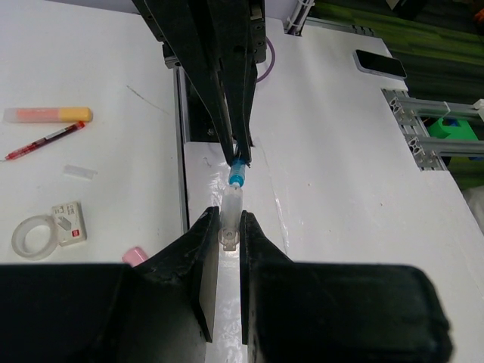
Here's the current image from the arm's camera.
The red pen sits 45.4cm from the camera.
The true length of the small pale eraser located at <66, 215>, not its pixel size, is 5.6cm.
